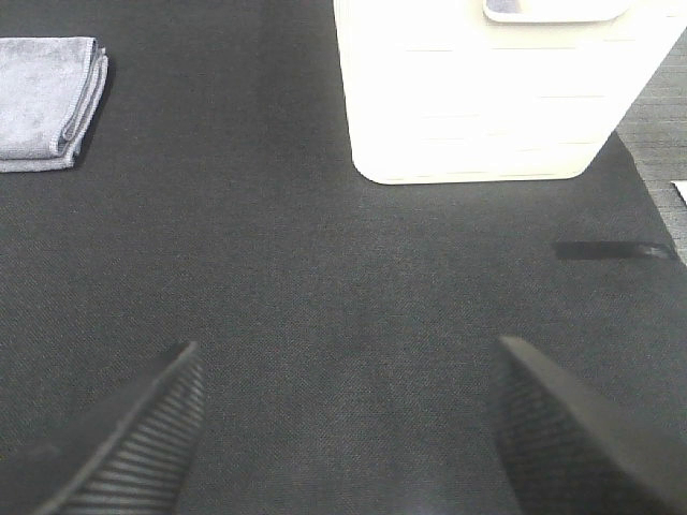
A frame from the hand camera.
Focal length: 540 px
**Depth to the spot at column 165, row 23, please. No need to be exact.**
603 mm

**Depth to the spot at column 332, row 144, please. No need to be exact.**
498 mm

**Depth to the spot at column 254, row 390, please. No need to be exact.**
352 mm

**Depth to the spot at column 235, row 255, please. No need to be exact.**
417 mm

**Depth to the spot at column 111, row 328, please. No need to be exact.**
375 mm

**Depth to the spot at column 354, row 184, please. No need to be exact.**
468 mm

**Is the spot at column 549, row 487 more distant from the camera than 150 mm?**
No

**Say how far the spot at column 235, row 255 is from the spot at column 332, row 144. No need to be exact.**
149 mm

